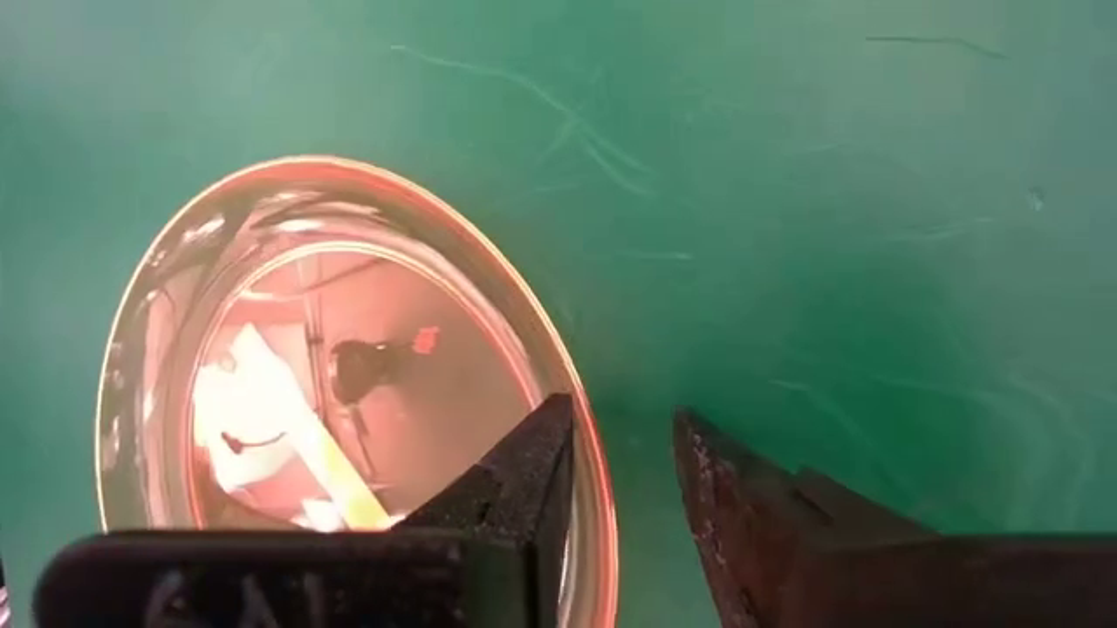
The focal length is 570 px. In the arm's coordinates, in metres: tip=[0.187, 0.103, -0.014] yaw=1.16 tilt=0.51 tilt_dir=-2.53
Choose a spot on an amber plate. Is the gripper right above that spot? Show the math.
Amber plate: pixel (332, 419)
Where the gripper would land: (615, 412)
Error right in the picture ≈ -0.067 m
Error up in the picture ≈ -0.007 m
Picture right, in the arm's axes = (cos(yaw), sin(yaw)) = (cos(1.16), sin(1.16)) = (0.399, 0.917)
Picture up, in the arm's axes = (-sin(yaw), cos(yaw)) = (-0.917, 0.399)
Move = error right × picture right + error up × picture up = -0.067 × (0.399, 0.917) + (-0.007) × (-0.917, 0.399) = (-0.020, -0.064) m
Goal = tip + move = (0.187, 0.103) + (-0.020, -0.064) = (0.167, 0.039) m
Length of the move = √((-0.020)² + (-0.064)²) = 0.067 m
Lined up (within 0.02 m)? 0.067 ≥ 0.02, so no
